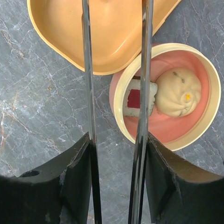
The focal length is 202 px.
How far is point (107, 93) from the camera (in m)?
0.240
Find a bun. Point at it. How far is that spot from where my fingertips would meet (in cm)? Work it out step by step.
Where the fingertips would meet: at (118, 135), depth ≈ 15.0 cm
Bun: at (176, 93), depth ≈ 22.0 cm
Ahead = object depth − fingertip depth = 22.0 − 15.0 = 7.0 cm
Right of the fingertips ≈ 6.2 cm
Down from the fingertips ≈ -3.8 cm
Straight-line distance = √(ahead² + right² + down²) = √(7.0² + 6.2² + (-3.8)²) = 10.1 cm
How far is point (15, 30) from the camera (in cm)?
19.4
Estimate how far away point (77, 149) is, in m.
0.104
